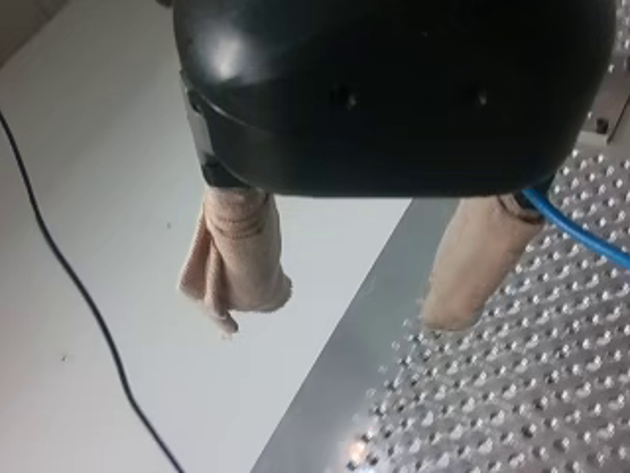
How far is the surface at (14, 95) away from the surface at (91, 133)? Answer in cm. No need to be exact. Roughly 49 centimetres in a straight line.
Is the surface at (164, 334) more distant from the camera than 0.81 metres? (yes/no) yes
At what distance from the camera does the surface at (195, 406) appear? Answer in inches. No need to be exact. I'd estimate 47 inches.
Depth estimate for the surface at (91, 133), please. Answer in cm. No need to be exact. Its depth is about 187 centimetres.
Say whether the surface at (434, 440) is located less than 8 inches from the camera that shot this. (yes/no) no
